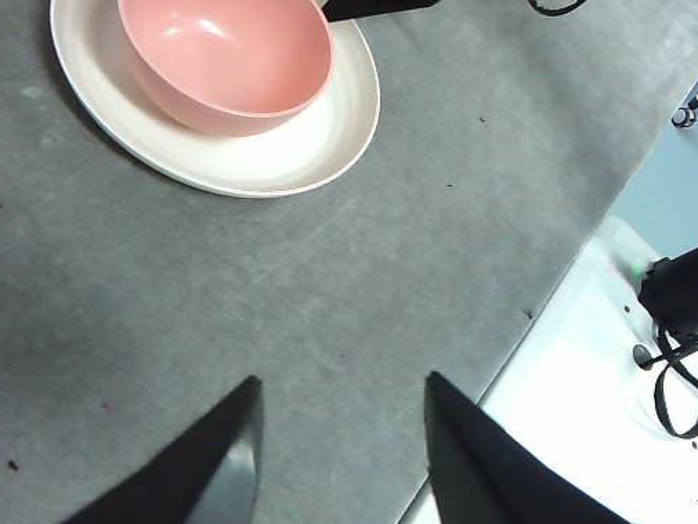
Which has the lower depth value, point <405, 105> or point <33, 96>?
Point <33, 96>
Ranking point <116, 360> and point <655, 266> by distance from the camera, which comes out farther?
Point <655, 266>
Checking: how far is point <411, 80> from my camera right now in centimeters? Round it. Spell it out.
Forty-eight centimetres
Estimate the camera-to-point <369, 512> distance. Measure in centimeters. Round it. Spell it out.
Thirty-four centimetres
